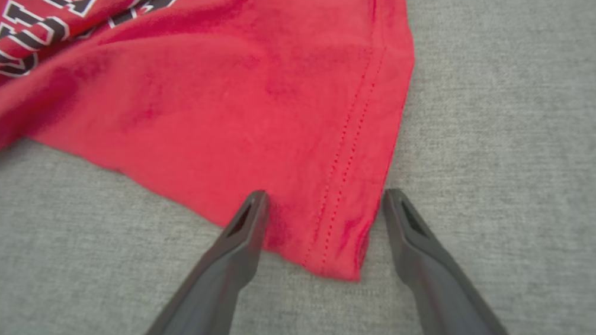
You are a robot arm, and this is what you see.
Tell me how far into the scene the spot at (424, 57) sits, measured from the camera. About 12.2 centimetres.
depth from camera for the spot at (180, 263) About 10.2 centimetres.
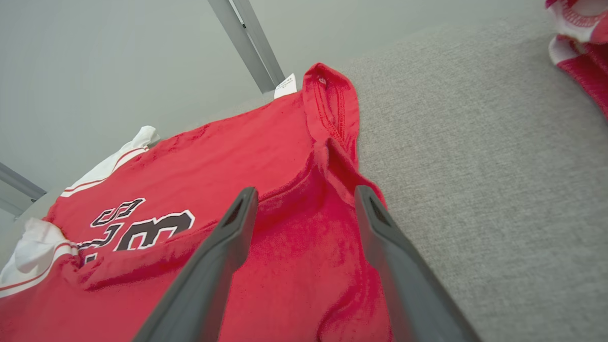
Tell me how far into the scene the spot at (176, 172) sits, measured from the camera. About 25.2 centimetres.
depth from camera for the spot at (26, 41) About 54.5 centimetres.
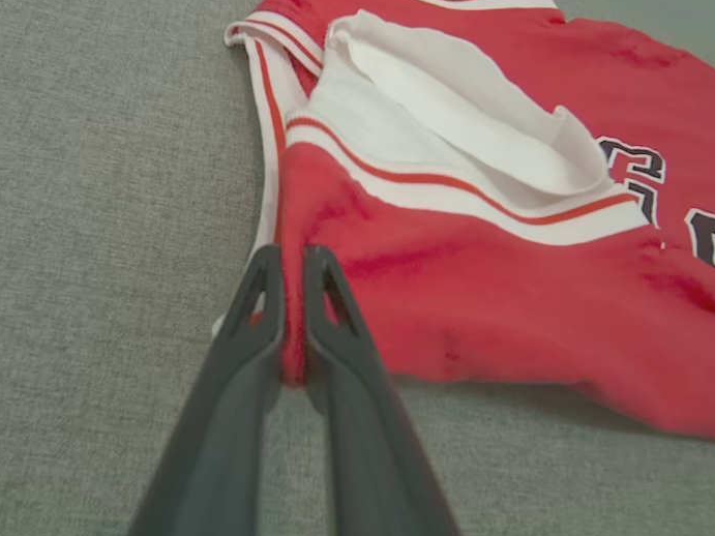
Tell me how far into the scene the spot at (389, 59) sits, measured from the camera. About 19.9 centimetres.
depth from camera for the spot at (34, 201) About 14.4 centimetres.
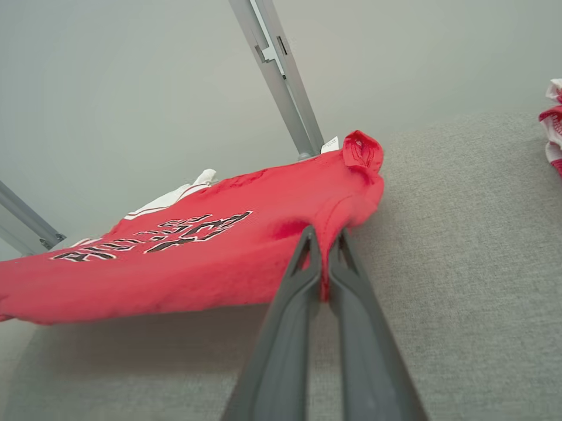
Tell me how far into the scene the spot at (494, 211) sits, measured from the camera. About 20.1 centimetres.
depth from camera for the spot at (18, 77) About 77.0 centimetres.
